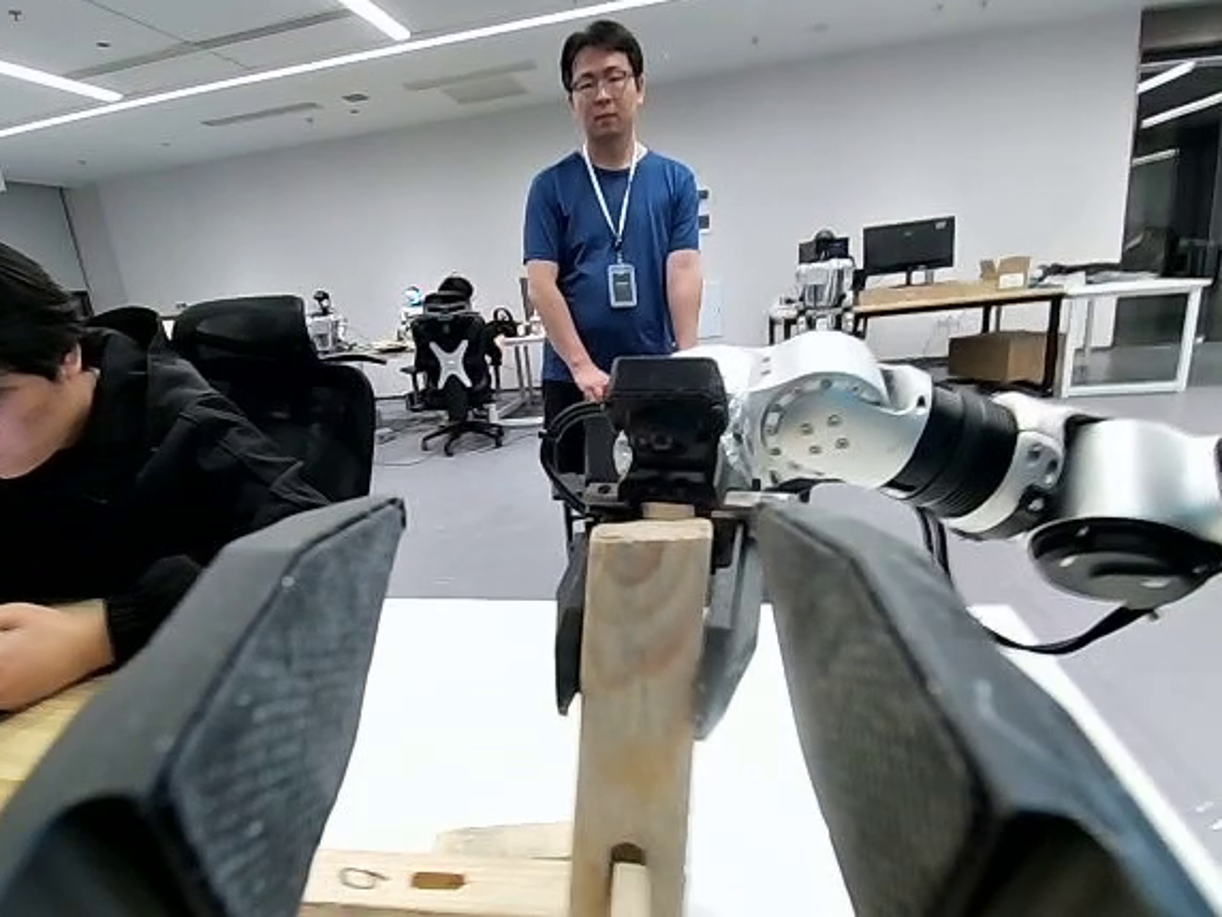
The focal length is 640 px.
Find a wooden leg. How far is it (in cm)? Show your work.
Location: (650, 565)
Edge pixels: (581, 713), (692, 722)
Size in pixels = sqrt((692 - 581)^2 + (722 - 713)^2) = 111 px
True size: about 3.6 cm
Depth = focal length * true size / size in pixels = 640 * 3.6 / 111 = 20.8 cm
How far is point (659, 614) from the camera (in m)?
0.200
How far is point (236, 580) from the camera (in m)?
0.067
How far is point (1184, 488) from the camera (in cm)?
27.7
